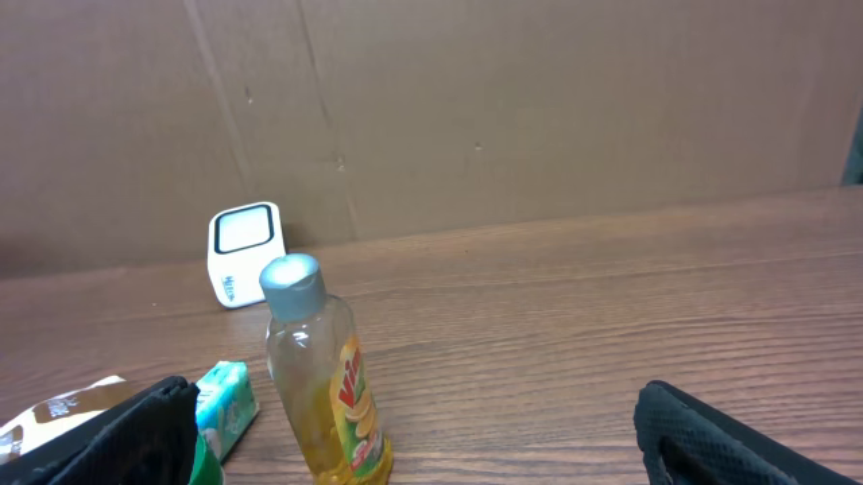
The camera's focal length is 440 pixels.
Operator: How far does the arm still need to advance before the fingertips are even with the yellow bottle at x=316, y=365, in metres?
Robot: 0.110 m
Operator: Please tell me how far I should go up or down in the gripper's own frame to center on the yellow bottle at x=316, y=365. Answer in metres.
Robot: 0.085 m down
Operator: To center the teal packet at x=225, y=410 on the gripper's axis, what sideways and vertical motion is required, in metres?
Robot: 0.150 m left / 0.176 m down
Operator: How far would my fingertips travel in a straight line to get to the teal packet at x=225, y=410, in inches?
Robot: 11.2 in
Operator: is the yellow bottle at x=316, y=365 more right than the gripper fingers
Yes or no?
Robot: no
